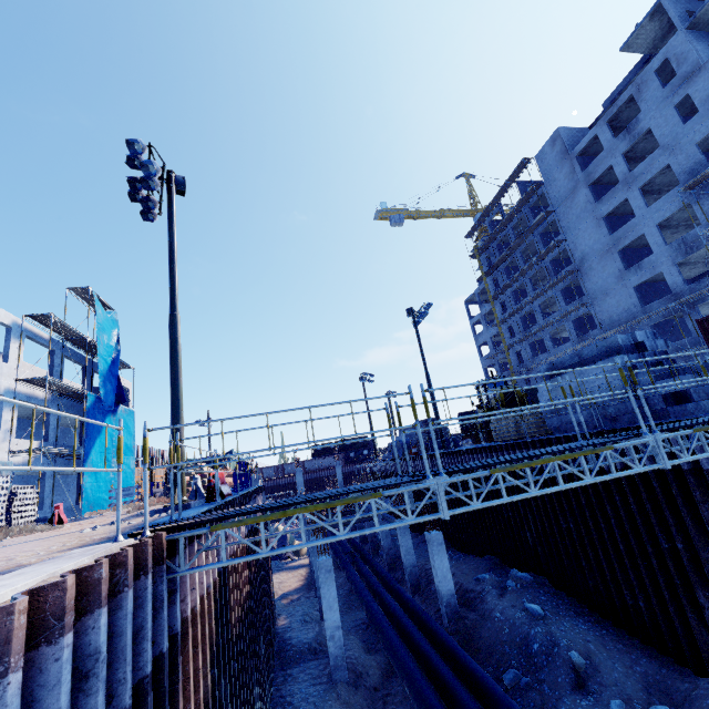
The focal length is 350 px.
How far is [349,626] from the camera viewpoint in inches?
747

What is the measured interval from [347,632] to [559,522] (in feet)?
40.2

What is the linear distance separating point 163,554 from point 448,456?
21.1 m

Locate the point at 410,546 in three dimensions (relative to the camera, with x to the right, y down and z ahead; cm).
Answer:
(317, 1089, 2009)

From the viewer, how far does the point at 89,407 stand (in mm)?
24188

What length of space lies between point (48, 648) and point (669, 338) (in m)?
44.6

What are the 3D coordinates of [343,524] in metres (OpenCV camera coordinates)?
(-0.73, 11.86, 24.72)

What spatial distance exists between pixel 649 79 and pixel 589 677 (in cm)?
4327

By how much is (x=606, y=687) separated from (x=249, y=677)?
32.5 ft

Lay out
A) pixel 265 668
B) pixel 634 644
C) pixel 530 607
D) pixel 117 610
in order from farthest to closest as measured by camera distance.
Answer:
pixel 530 607, pixel 265 668, pixel 634 644, pixel 117 610

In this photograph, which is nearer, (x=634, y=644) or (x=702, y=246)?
(x=634, y=644)

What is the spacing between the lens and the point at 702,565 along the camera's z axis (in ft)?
30.6

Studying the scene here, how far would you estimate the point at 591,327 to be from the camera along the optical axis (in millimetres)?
42312

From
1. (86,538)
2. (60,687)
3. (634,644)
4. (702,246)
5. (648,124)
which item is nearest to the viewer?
(60,687)

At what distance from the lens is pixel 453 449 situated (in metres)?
23.1

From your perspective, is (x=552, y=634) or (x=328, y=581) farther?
(x=328, y=581)

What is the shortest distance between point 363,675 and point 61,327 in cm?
2620

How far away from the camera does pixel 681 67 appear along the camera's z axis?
2836cm

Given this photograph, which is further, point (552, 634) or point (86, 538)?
point (552, 634)

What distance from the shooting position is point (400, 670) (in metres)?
11.4

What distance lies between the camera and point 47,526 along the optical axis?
1269cm

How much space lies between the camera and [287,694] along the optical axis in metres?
13.4

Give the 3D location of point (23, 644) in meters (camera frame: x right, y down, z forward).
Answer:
(-1.90, 1.67, 2.04)
